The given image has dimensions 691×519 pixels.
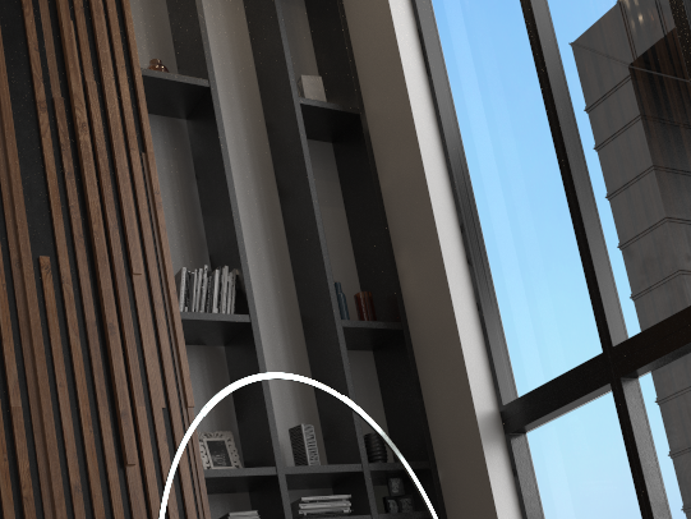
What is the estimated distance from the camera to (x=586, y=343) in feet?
18.2

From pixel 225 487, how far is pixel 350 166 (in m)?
2.25

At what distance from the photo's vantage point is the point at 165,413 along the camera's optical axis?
522cm

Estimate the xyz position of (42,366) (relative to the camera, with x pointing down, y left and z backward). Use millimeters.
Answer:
(471, 1318, -4999)

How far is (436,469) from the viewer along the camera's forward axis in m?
6.05

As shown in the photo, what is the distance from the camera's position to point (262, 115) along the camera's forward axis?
6959 mm

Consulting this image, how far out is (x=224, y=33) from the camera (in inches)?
279

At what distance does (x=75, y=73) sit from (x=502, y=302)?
7.93 feet

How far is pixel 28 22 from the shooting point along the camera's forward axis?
5.78 metres

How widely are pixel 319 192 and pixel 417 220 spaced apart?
785mm

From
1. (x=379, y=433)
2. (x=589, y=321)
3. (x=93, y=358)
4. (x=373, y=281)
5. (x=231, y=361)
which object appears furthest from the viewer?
(x=373, y=281)

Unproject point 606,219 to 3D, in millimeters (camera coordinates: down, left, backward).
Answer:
(-196, -1265, -5505)

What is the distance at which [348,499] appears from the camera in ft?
19.0

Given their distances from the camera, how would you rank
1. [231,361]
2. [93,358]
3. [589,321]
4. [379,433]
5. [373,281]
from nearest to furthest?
1. [379,433]
2. [93,358]
3. [589,321]
4. [231,361]
5. [373,281]

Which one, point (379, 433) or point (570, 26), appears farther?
point (570, 26)

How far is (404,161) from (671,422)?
230cm

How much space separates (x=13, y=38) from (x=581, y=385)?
3.15m

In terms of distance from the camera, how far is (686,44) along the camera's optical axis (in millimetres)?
5046

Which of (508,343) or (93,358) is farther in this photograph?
(508,343)

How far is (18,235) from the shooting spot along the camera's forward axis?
5.24m

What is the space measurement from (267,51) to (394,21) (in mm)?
774

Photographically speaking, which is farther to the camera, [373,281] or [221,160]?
[373,281]

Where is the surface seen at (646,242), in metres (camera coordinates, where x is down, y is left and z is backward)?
(-0.08, -1.41, -5.26)
